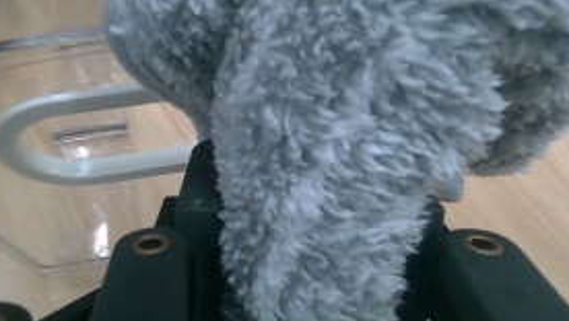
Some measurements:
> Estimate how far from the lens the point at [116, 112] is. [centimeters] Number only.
25.2
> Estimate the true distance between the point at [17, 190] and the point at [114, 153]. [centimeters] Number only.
5.3
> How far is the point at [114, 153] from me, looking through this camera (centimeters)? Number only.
23.8
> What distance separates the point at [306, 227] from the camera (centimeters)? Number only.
7.0
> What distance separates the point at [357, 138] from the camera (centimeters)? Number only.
6.6
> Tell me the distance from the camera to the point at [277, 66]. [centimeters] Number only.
6.7
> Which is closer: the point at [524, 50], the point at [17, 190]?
point at [524, 50]
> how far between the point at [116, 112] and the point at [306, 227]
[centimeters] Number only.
21.2
